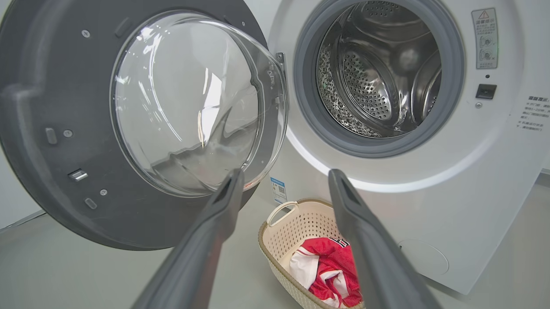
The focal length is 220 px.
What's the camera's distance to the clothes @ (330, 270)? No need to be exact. 52 centimeters
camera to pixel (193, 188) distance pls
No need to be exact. 36 centimeters
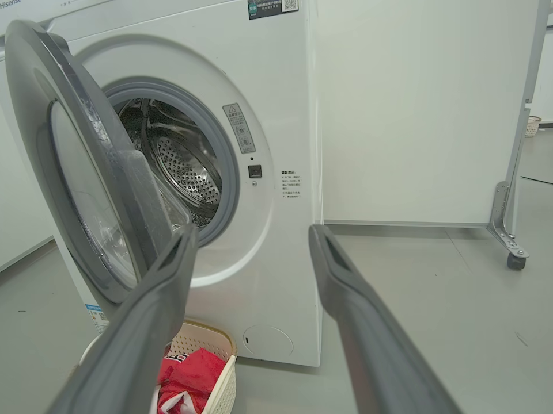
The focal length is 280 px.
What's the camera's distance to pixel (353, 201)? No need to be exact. 113 centimeters
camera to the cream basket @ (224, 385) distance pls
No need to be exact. 47 centimeters
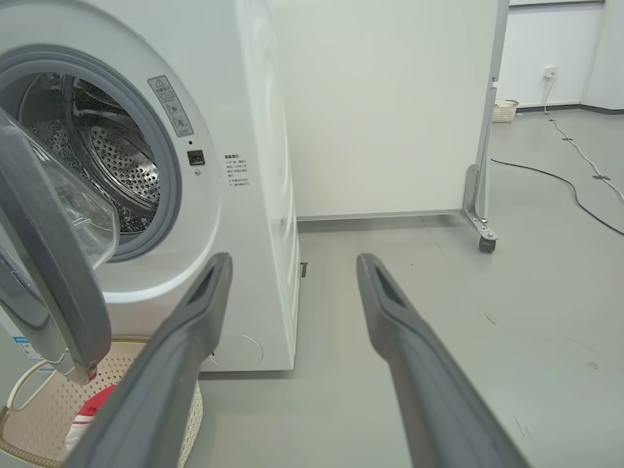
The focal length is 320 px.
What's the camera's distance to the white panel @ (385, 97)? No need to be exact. 98 centimeters
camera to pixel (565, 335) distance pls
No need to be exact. 72 centimeters
